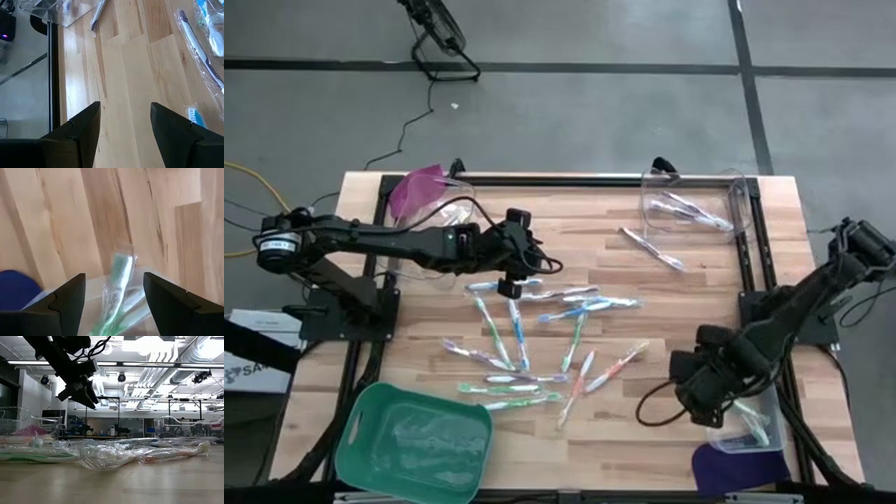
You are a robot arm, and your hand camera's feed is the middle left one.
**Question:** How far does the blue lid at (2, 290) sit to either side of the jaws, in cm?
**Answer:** Estimate: 15.3 centimetres left.

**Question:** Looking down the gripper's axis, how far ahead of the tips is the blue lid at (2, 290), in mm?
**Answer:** About 82 millimetres along the axis.

